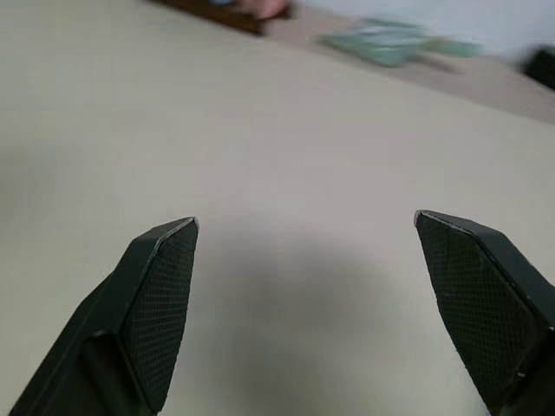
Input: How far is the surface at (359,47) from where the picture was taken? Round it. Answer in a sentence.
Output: That's 46 centimeters.
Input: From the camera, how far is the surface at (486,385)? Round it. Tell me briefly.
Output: Close to 7 centimeters.
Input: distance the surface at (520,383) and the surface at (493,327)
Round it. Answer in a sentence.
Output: I get 1 centimeter.
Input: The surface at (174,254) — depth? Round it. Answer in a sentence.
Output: It's 8 centimeters away.
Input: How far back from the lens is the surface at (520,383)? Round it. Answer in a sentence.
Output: That's 6 centimeters.
